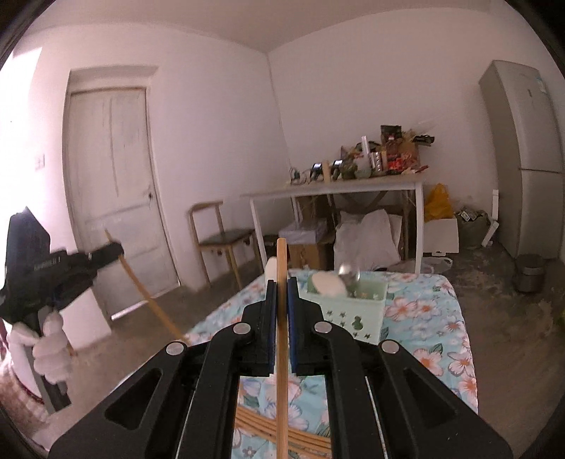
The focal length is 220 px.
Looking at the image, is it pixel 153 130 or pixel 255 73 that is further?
pixel 255 73

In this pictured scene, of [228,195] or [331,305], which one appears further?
[228,195]

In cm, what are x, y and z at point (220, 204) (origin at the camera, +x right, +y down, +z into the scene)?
(-53.5, -26.3, 190.2)

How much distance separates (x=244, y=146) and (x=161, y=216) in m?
1.137

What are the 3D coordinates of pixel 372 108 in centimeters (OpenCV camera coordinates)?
(97.6, -131.3, 186.4)

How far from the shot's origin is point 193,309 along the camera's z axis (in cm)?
144.4

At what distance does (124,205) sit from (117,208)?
0.205ft

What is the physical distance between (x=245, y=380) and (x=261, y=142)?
2475 millimetres

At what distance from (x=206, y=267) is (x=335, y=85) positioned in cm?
236.0

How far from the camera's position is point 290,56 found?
2197 millimetres

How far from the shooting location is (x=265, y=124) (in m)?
2.428

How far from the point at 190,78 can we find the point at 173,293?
6.850 ft

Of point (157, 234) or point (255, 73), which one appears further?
point (255, 73)

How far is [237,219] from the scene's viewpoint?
6.991ft

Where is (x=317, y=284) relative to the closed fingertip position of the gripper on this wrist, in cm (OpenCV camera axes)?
(5.1, 3.3, 16.0)

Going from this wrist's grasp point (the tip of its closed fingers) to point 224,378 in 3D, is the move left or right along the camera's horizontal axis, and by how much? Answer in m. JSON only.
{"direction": "left", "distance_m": 0.018}

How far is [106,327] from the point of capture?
112.5 cm

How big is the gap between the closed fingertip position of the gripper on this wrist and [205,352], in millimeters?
69

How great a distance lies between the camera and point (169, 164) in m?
1.605

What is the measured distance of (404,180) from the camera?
874mm

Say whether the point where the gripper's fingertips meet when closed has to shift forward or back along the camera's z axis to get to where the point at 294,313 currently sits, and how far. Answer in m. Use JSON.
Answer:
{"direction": "back", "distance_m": 0.040}

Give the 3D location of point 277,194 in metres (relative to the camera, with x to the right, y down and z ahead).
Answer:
(-0.011, -0.250, 1.368)

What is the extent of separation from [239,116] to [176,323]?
2.100 m

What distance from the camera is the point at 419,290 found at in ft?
1.337

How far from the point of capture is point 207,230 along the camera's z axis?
1.856 metres

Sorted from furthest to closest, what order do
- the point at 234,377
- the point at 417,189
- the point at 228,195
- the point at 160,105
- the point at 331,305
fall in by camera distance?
the point at 228,195, the point at 160,105, the point at 417,189, the point at 331,305, the point at 234,377

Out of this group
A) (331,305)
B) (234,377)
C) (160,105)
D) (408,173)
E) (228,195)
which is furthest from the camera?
(228,195)
